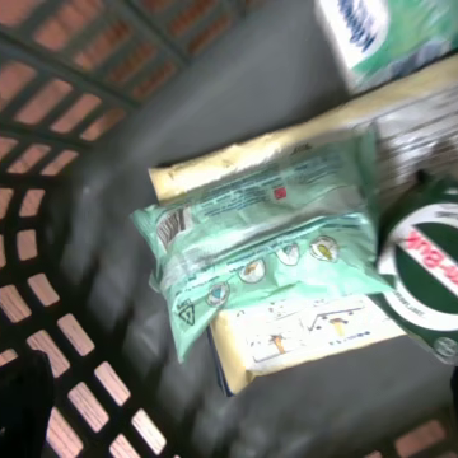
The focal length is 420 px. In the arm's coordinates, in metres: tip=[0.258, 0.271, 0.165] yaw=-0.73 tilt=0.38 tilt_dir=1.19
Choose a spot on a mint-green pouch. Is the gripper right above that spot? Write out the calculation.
Mint-green pouch: at (263, 239)
Going straight down, the gripper lands at: (273, 288)
Gap right in the image ≈ -0.004 m
Gap up in the image ≈ 0.022 m
Image right, in the arm's axes = (cos(yaw), sin(yaw)) = (cos(-0.73), sin(-0.73)) = (0.745, -0.667)
Image up, in the arm's axes = (-sin(yaw), cos(yaw)) = (0.667, 0.745)
Move = gap right · image right + gap up · image up = -0.004 · (0.745, -0.667) + 0.022 · (0.667, 0.745) = (0.012, 0.019) m
New position = tip + move = (0.258, 0.271) + (0.012, 0.019) = (0.270, 0.290) m
Distance to move = √(0.012² + 0.019²) = 0.022 m
Lined up (within 0.02 m)? 0.022 ≥ 0.02, so no
